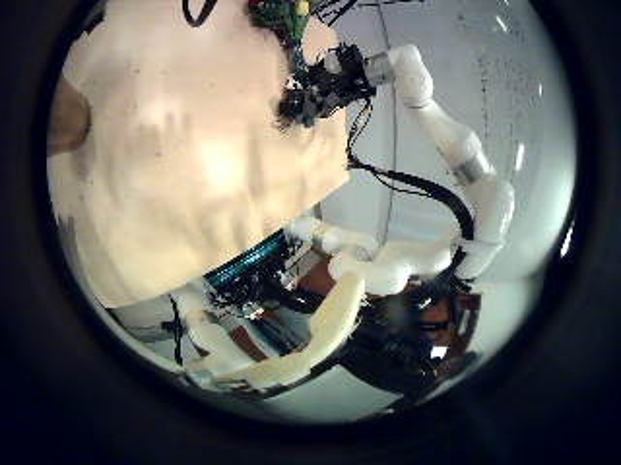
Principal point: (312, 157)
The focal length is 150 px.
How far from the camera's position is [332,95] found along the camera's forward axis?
368mm

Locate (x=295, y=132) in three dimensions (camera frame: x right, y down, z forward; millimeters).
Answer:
(-54, -79, 467)

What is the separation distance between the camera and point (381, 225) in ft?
4.016

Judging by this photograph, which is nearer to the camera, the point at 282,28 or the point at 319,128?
the point at 282,28

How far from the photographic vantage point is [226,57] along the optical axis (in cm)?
26.8

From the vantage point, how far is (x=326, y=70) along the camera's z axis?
0.312 m

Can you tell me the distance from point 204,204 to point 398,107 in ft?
3.727

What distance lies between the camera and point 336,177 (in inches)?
27.42

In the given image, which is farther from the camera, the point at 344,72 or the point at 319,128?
the point at 319,128

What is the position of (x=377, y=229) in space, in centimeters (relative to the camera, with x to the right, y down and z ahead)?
(62.6, 70.2, 126.0)

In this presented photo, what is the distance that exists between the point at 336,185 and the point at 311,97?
1.504 feet

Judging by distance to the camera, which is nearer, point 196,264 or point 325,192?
point 196,264

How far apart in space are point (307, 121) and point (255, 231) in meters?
0.376

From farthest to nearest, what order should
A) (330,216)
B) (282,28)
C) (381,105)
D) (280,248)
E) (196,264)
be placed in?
1. (330,216)
2. (381,105)
3. (280,248)
4. (282,28)
5. (196,264)

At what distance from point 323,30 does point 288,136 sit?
0.522 m

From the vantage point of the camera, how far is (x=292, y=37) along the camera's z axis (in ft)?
1.135

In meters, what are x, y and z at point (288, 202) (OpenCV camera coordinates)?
(-0.081, 0.150, 0.468)

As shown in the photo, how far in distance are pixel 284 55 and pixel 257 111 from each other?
8.22 inches

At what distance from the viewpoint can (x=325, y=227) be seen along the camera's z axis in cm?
47.4

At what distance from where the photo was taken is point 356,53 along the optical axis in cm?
28.4

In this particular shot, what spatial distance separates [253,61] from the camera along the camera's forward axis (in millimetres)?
323

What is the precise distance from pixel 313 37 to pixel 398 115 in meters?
0.759

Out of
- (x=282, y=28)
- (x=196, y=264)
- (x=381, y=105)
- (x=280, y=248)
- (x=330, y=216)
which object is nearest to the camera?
(x=196, y=264)
